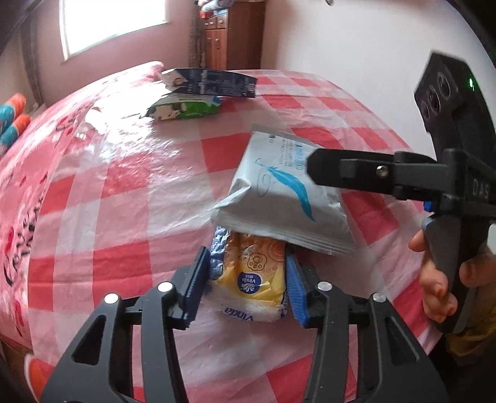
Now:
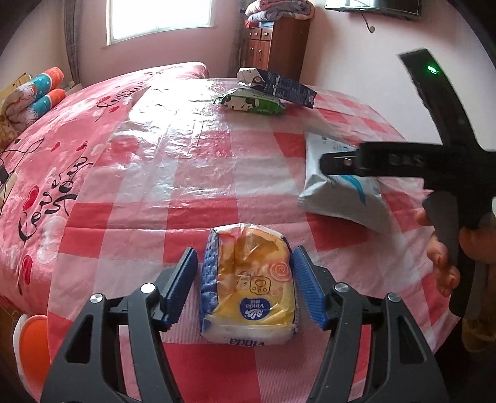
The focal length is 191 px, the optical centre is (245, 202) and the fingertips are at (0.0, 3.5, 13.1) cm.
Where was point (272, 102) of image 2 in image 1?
[200, 103]
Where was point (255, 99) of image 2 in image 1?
[181, 103]
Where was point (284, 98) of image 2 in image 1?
[217, 94]
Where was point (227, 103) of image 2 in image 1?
[153, 114]
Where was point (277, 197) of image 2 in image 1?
[192, 234]
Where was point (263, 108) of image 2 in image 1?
[192, 112]
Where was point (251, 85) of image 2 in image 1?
[173, 89]
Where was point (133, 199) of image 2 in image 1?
[67, 251]
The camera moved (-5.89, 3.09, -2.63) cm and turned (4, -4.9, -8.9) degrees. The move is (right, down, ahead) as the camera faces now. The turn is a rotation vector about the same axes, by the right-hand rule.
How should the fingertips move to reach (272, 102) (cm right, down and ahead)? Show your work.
Same point in image 1: (200, 103)
Lens distortion: too large to triangulate
Depth by eye ≈ 25.2 cm
Right of the camera ≈ 4.0 cm
Down from the camera ≈ -14.7 cm
From the fingertips = (right, down, depth) − fingertips = (4.0, -14.7, 25.2) − (0.0, 3.5, 13.1) = (4.0, -18.2, 12.1) cm
Between the fingers? no
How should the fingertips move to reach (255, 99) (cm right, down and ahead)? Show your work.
Same point in image 1: (181, 103)
Lens distortion: too large to triangulate
Depth by eye ≈ 25.2 cm
Right of the camera ≈ 1.5 cm
Down from the camera ≈ -15.3 cm
From the fingertips = (right, down, depth) − fingertips = (1.5, -15.3, 25.2) − (0.0, 3.5, 13.1) = (1.5, -18.8, 12.1) cm
Between the fingers? no
